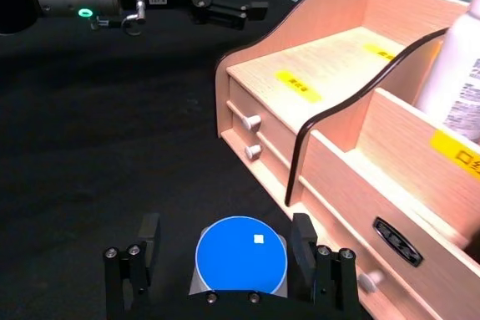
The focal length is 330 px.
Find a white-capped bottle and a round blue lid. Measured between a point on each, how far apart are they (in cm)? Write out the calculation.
White-capped bottle: pixel (449, 96), depth ≈ 19.5 cm
Round blue lid: pixel (241, 255), depth ≈ 19.2 cm
Difference in the image plane ≈ 15.6 cm
Depth difference = 19.5 - 19.2 = 0.3 cm
Straight-line distance = sqrt(difference in the image plane^2 + depth difference^2) = sqrt(15.6^2 + 0.3^2) = 15.6 cm
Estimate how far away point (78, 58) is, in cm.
49.2
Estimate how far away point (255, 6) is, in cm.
32.6
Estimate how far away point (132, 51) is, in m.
0.50
